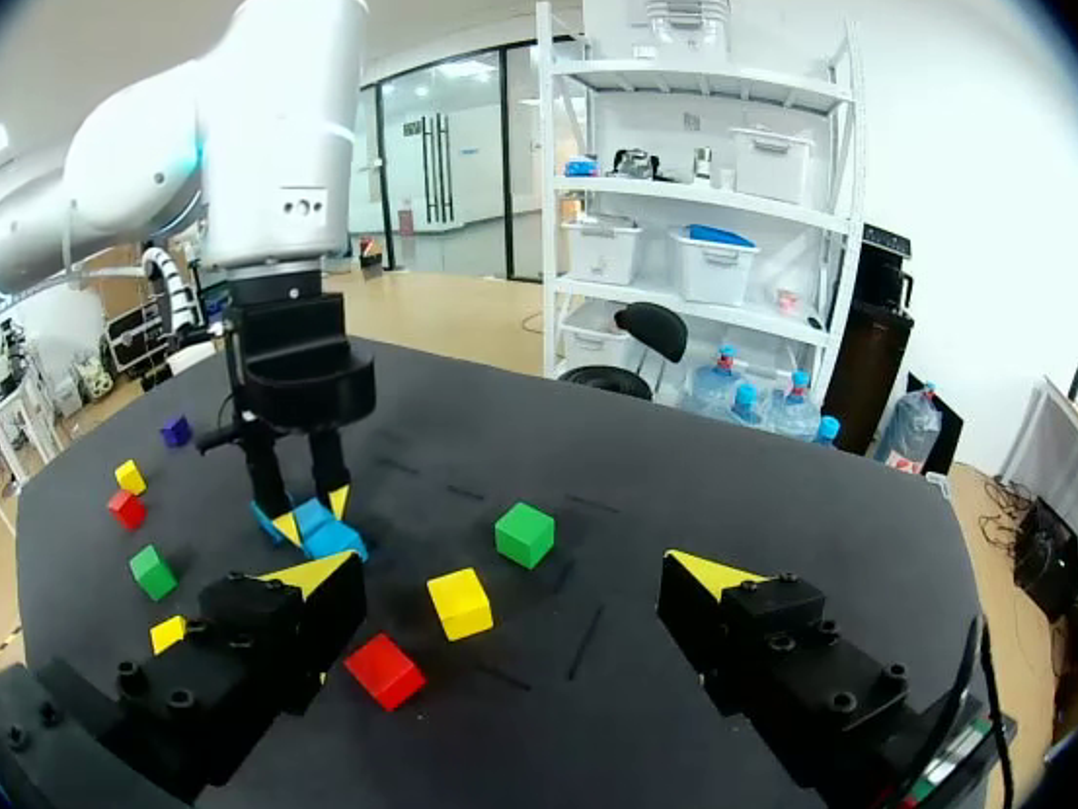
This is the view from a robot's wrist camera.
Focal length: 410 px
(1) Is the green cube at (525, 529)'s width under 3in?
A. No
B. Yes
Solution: B. Yes
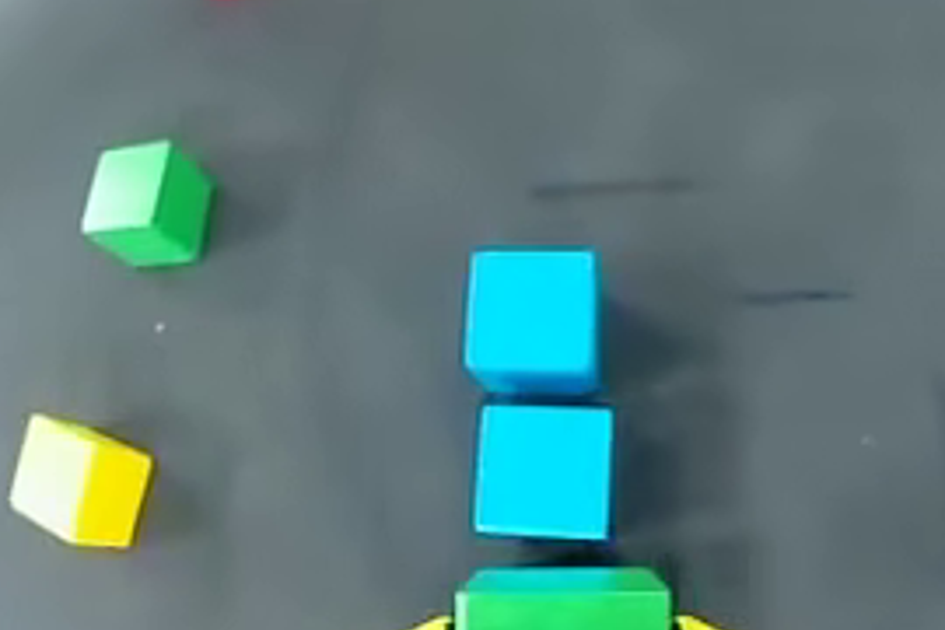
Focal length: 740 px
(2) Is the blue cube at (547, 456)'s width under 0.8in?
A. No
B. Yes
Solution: A. No
